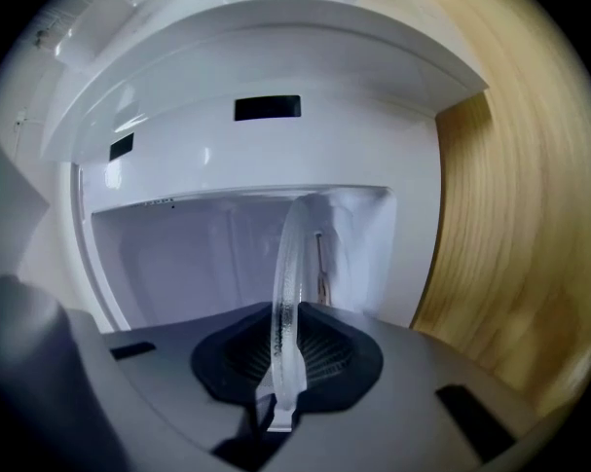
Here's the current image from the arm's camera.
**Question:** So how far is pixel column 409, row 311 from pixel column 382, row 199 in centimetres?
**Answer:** 6.8 centimeters

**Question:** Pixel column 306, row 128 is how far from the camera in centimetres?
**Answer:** 4.5 centimeters

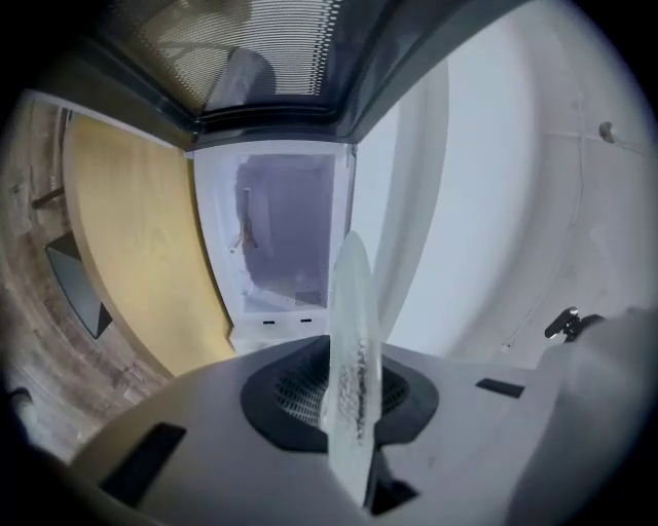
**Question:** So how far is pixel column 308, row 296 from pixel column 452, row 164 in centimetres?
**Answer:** 79.6 centimeters

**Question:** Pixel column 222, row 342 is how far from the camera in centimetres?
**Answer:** 26.1 centimeters

